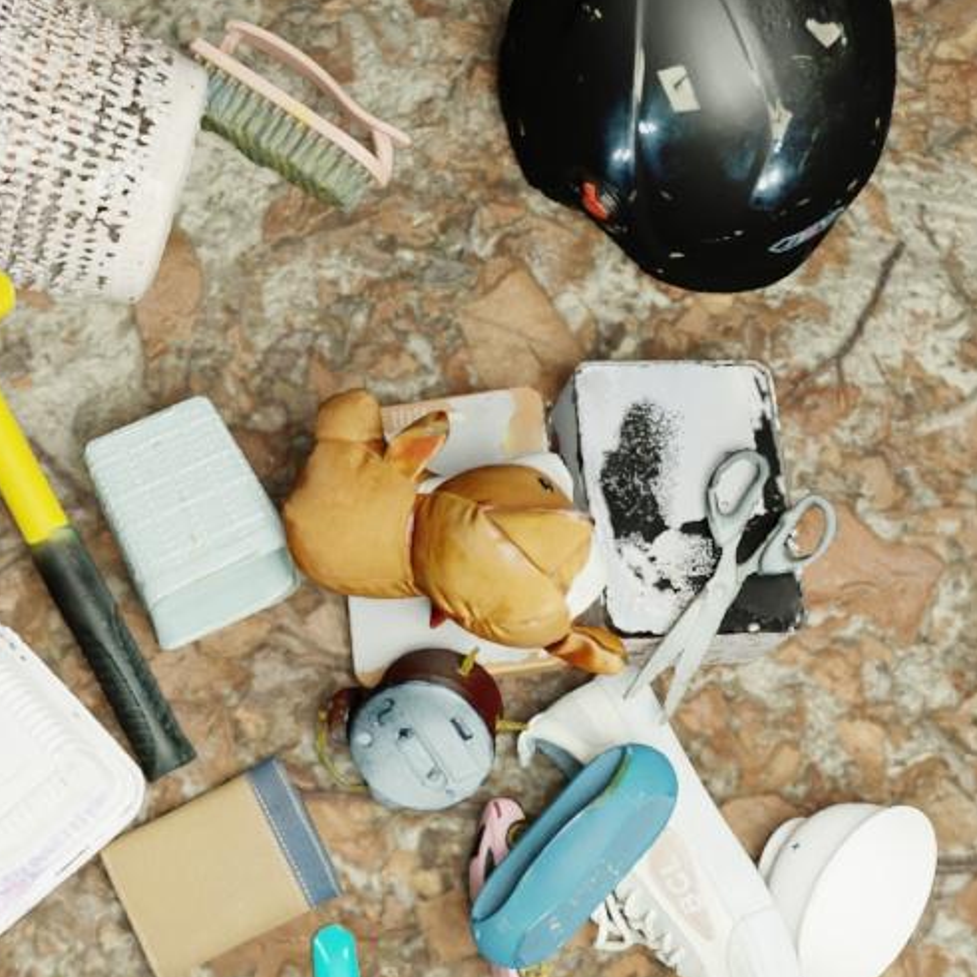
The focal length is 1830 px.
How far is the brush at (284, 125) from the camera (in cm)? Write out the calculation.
Edges: (194, 39), (381, 187)
True size across the view ≈ 15.2 cm
Size in the image = √((381 - 194)² + (187 - 39)²) = 238 px
Depth = focal length · true size / size in the image = 1830 · 15.2 / 238 = 116.9 cm
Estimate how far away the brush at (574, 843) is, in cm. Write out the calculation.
Edges: (664, 756), (485, 958)
True size across the view ≈ 14.3 cm
Size in the image = √((664 - 485)² + (958 - 756)²) = 270 px
Depth = focal length · true size / size in the image = 1830 · 14.3 / 270 = 96.9 cm
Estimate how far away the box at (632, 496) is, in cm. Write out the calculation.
Edges: (345, 600), (804, 600)
True size across the view ≈ 27.4 cm
Size in the image = 804 - 345 = 459 px
Depth = focal length · true size / size in the image = 1830 · 27.4 / 459 = 109.2 cm
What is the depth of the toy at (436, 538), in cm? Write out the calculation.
Edges: (286, 537), (624, 646)
True size across the view ≈ 19.1 cm
Size in the image = √((624 - 286)² + (646 - 537)²) = 355 px
Depth = focal length · true size / size in the image = 1830 · 19.1 / 355 = 98.5 cm
